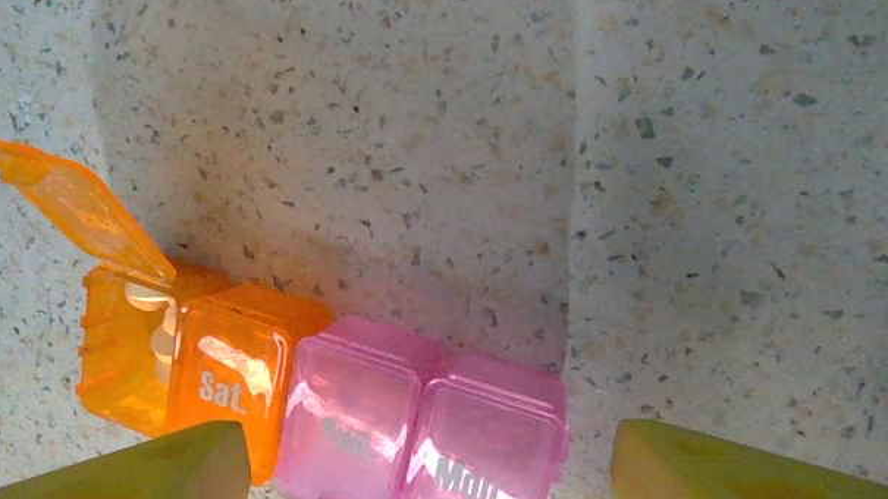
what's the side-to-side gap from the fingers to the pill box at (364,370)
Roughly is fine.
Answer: left by 13 mm
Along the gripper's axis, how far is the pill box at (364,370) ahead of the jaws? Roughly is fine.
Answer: 24 mm
